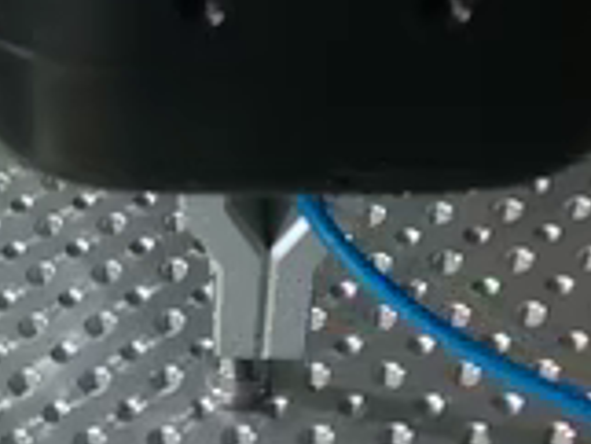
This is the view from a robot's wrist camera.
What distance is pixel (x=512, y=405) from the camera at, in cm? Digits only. 29.8
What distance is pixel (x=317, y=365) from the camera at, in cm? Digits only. 30.7
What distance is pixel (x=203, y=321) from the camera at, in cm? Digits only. 31.8
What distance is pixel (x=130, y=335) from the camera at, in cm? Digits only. 31.5
